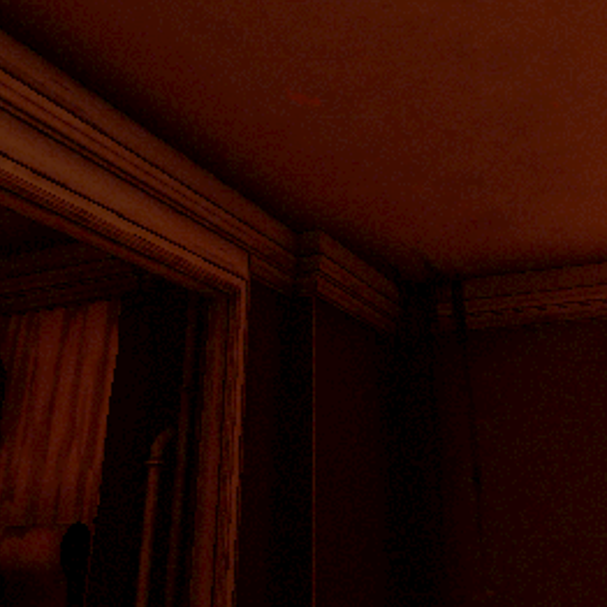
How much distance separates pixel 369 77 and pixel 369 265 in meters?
3.25

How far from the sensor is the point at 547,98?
4140 millimetres

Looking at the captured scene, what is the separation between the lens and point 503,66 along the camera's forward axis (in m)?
3.82

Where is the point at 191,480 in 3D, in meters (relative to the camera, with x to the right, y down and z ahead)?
(-0.71, 1.08, 5.24)

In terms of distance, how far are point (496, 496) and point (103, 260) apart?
4019 millimetres

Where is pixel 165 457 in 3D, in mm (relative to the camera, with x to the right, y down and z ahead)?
(-945, 1005, 5629)

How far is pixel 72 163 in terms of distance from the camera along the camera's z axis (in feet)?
13.2

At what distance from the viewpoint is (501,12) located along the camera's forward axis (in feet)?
11.1

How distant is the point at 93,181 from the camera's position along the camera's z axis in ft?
13.7

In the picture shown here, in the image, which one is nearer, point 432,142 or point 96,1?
point 96,1

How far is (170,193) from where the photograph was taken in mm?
4728

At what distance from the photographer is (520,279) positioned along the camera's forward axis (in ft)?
23.9

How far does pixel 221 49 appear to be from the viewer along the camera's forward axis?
12.2 feet

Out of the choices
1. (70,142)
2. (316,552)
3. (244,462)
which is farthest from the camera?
(316,552)

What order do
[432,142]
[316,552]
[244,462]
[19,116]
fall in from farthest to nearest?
[316,552], [244,462], [432,142], [19,116]

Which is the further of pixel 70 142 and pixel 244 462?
pixel 244 462

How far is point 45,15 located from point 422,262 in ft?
14.5

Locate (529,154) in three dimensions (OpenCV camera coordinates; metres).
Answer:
(1.53, -1.02, 4.84)

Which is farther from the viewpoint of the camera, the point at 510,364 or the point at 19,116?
the point at 510,364

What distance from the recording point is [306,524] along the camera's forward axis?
5781 mm

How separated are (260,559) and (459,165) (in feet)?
9.73

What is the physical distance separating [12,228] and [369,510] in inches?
148

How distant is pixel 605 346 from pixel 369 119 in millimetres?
3784
